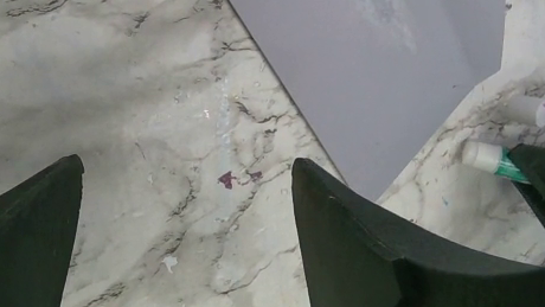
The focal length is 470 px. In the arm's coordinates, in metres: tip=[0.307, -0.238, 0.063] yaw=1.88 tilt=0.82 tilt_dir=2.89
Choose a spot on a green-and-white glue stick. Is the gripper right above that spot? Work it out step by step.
Green-and-white glue stick: pixel (489, 158)
Where the gripper would land: (131, 134)
Offset right in the picture ≈ 0.242 m
Offset up in the picture ≈ -0.045 m
Picture right, in the arm's axes = (cos(yaw), sin(yaw)) = (cos(1.88), sin(1.88)) = (-0.304, 0.953)
Picture up, in the arm's axes = (-sin(yaw), cos(yaw)) = (-0.953, -0.304)
Move = offset right × picture right + offset up × picture up = 0.242 × (-0.304, 0.953) + (-0.045) × (-0.953, -0.304) = (-0.031, 0.244) m
Goal = tip + move = (0.307, -0.238) + (-0.031, 0.244) = (0.276, 0.006) m
Length of the move = √((-0.031)² + 0.244²) = 0.246 m
Lined up (within 0.02 m)? 0.246 ≥ 0.02, so no
